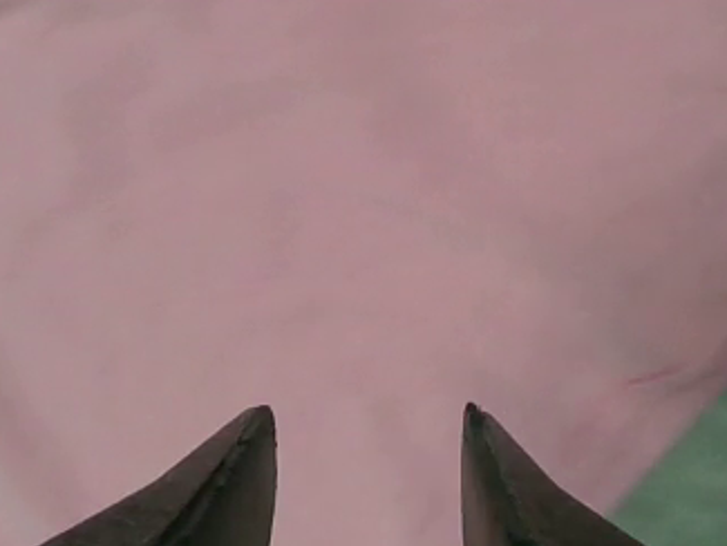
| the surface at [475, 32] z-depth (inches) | 8.8 |
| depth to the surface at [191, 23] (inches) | 9.3 |
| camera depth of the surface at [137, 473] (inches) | 10.7 |
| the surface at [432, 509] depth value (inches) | 10.2 |
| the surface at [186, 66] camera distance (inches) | 9.4 |
